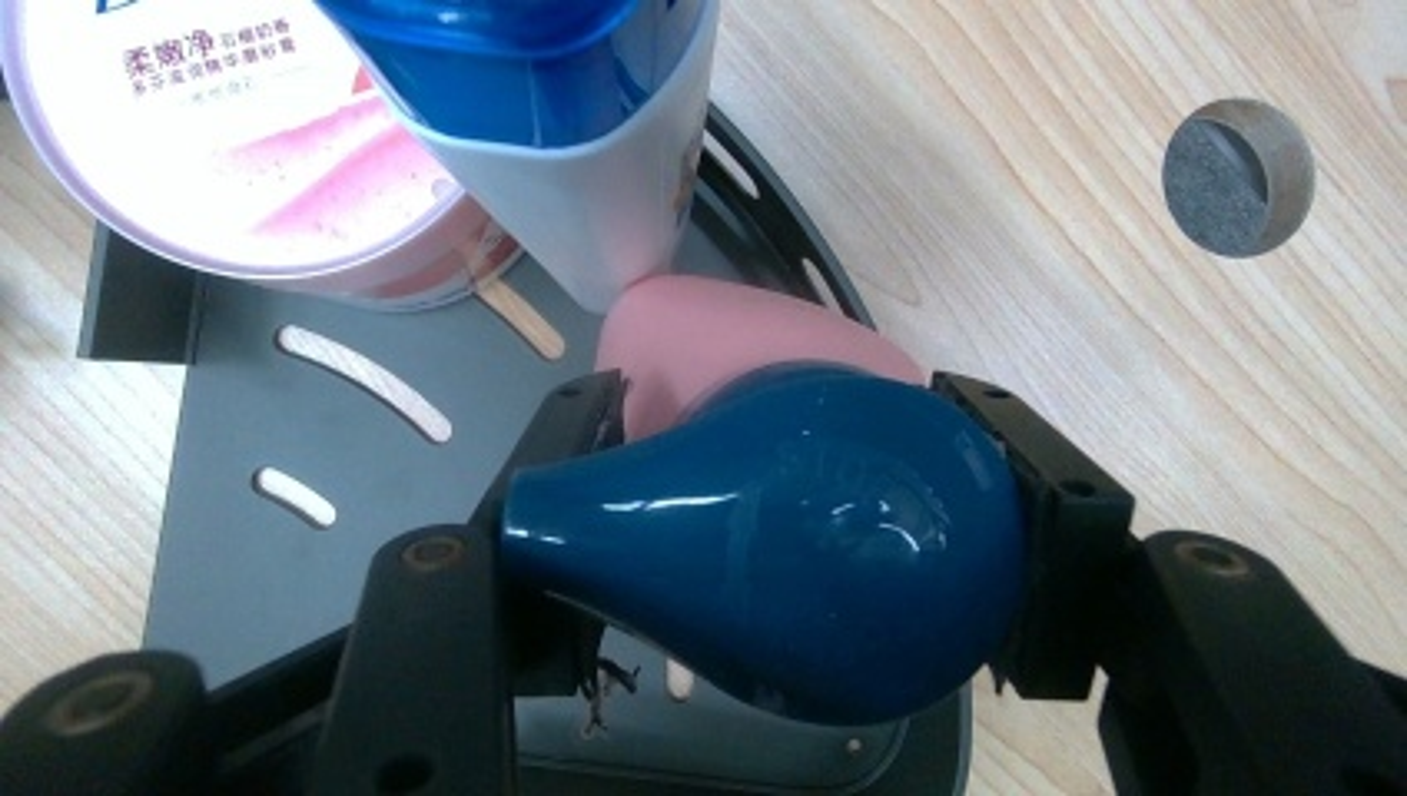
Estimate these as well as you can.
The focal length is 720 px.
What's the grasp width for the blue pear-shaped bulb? 36 millimeters
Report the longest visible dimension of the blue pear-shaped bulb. 55 millimeters
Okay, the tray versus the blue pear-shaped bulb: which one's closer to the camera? the blue pear-shaped bulb
